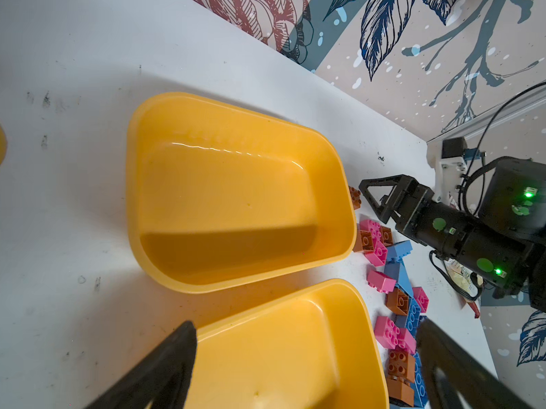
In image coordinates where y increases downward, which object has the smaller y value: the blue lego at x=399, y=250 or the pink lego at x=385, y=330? the blue lego
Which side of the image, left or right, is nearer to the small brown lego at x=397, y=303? right
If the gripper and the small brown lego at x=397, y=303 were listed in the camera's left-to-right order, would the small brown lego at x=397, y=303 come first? no
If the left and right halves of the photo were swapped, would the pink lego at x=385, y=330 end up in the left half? yes
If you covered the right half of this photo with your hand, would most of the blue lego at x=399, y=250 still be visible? no
